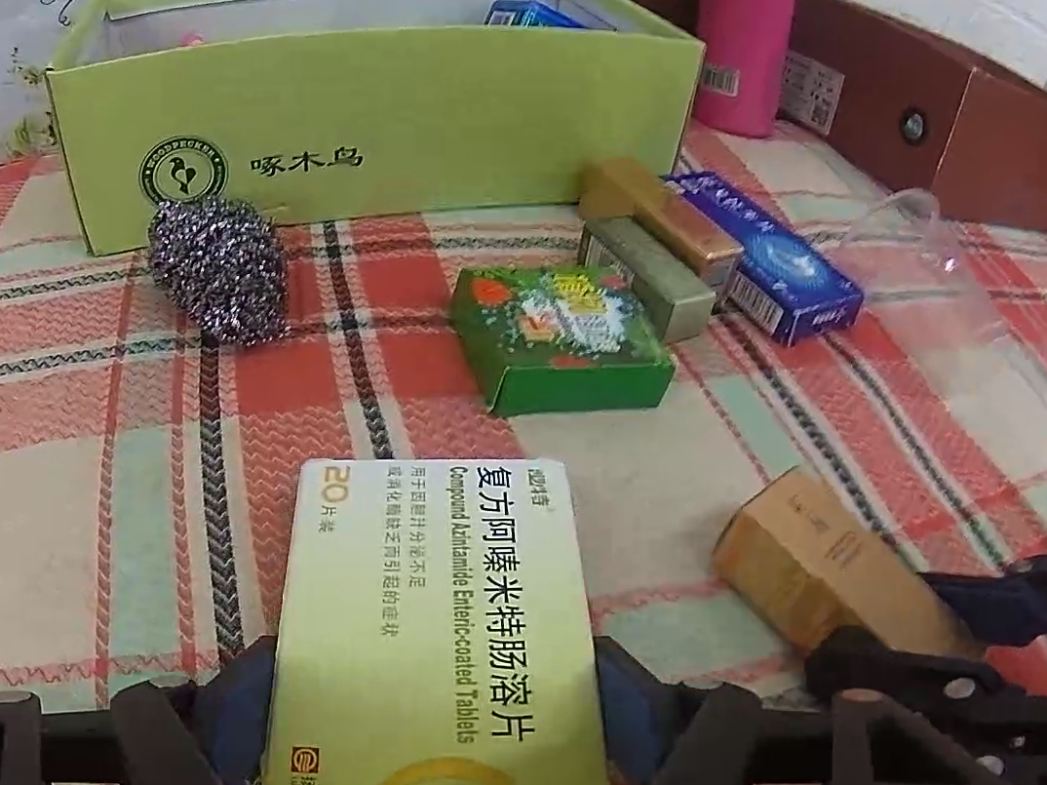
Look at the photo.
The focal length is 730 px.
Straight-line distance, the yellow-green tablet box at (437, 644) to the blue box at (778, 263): 23.9 centimeters.
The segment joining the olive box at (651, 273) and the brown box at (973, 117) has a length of 29.7 centimeters.
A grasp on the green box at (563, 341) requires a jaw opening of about 6.9 centimeters.
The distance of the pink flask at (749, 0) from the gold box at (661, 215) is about 23.3 centimeters.
